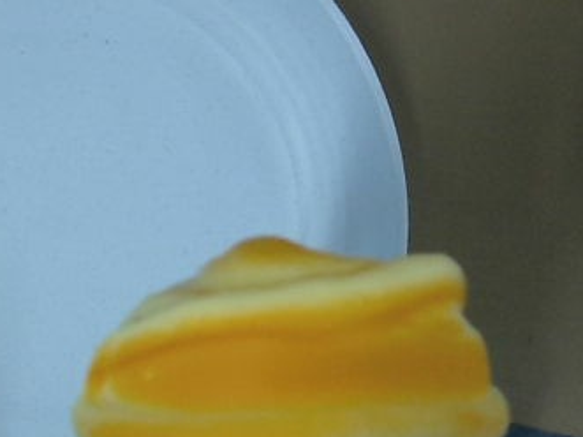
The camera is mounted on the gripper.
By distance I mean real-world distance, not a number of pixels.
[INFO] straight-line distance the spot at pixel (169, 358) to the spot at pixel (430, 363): 3.9 cm
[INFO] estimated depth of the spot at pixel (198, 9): 24.2 cm
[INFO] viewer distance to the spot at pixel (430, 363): 12.3 cm
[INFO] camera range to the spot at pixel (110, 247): 24.5 cm
